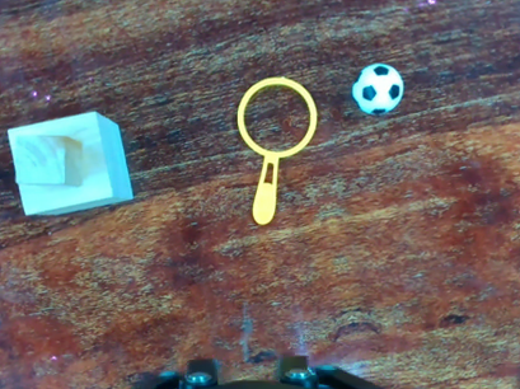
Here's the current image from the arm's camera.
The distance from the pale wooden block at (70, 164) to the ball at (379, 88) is 21 cm.
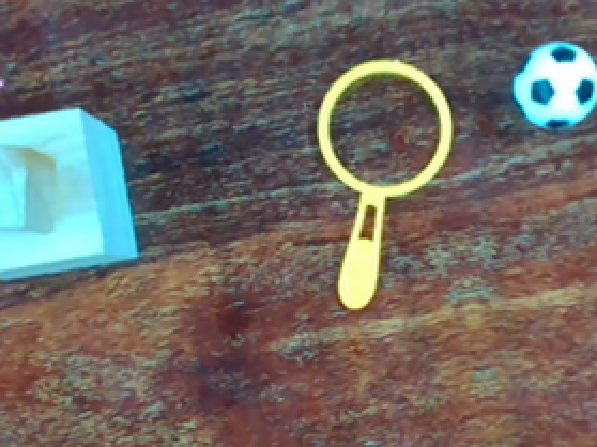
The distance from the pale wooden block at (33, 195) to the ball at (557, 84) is 21 cm.
